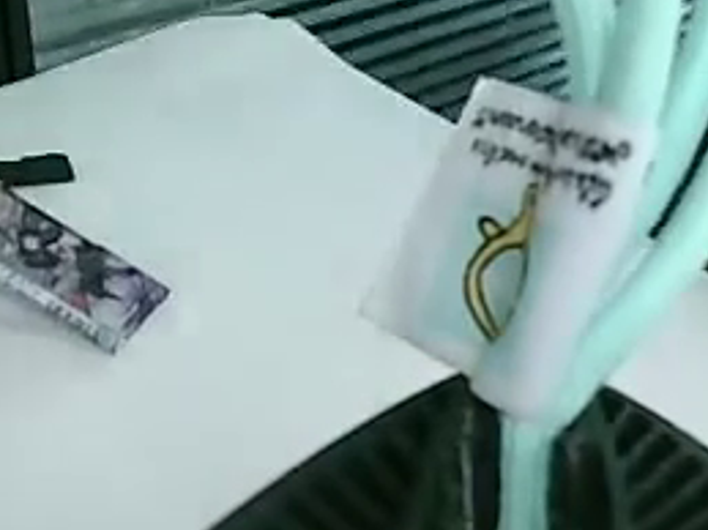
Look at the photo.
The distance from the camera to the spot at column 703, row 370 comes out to 60.3 cm.
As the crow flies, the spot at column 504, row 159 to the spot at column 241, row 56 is 76.1 cm.
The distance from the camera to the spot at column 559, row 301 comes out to 12.0 cm.
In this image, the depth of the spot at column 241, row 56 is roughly 86.9 cm.
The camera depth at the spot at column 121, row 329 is 61.8 cm.
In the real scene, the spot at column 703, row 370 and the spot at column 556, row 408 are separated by 50.2 cm, point to point.
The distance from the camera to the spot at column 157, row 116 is 79.6 cm.
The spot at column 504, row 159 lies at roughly 12.6 cm from the camera.
